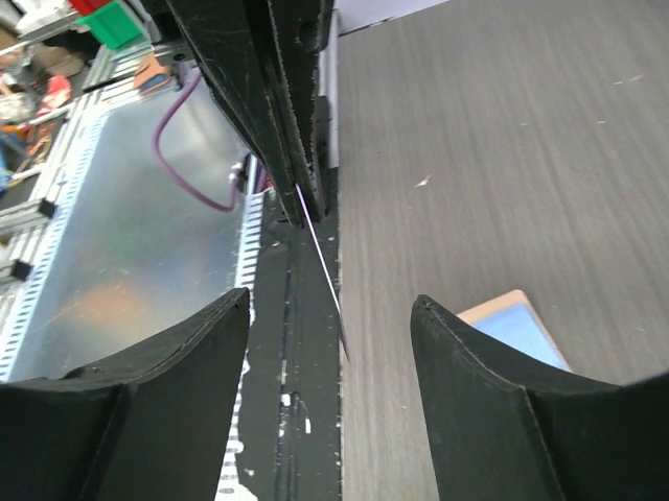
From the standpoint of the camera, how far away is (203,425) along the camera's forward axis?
0.099 meters

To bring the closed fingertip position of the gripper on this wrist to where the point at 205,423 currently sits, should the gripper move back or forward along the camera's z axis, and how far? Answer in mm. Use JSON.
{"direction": "back", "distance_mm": 49}

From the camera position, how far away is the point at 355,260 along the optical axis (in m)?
0.437

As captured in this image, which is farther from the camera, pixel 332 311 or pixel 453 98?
pixel 453 98

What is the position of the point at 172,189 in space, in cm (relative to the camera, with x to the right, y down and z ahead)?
(-23.9, -8.9, 59.8)

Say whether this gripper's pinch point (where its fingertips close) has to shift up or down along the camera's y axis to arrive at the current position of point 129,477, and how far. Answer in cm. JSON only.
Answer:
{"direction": "down", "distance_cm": 2.1}

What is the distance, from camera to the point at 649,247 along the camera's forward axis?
1.119 ft

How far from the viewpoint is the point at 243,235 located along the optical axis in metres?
0.506

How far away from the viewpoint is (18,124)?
105.88 inches

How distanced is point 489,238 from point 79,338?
50.8 cm

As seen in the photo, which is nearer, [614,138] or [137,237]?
[614,138]

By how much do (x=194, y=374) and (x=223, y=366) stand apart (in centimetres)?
2.3

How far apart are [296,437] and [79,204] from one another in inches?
21.35

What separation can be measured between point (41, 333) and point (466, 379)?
63.5 cm

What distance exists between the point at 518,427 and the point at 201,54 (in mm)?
131

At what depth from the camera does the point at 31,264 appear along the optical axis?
62.9 cm

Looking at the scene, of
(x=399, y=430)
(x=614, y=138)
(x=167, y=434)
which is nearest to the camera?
(x=167, y=434)

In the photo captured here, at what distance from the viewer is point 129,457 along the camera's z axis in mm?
66

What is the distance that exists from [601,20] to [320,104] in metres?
0.352

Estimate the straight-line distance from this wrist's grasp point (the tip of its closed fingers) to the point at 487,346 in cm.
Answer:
6.8

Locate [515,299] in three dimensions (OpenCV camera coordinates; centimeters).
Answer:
(15.7, 4.3, 35.6)

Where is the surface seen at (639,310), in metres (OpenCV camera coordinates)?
(0.242, 0.048, 0.323)

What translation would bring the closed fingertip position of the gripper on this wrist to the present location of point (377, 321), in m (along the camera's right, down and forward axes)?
(0.043, 0.051, 0.246)

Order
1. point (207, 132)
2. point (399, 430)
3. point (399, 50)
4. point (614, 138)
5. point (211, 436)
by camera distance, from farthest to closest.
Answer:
1. point (207, 132)
2. point (399, 50)
3. point (614, 138)
4. point (399, 430)
5. point (211, 436)

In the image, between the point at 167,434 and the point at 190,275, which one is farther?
the point at 190,275

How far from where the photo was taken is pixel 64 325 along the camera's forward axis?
1.775 feet

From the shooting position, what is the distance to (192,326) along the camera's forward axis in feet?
0.341
